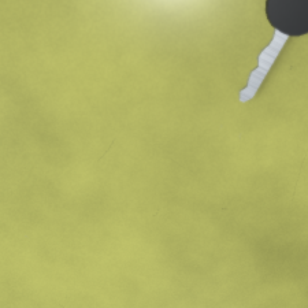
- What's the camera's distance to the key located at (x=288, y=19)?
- 14.7 centimeters
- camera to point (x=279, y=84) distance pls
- 15.9 centimeters
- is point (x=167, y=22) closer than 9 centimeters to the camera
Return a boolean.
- false
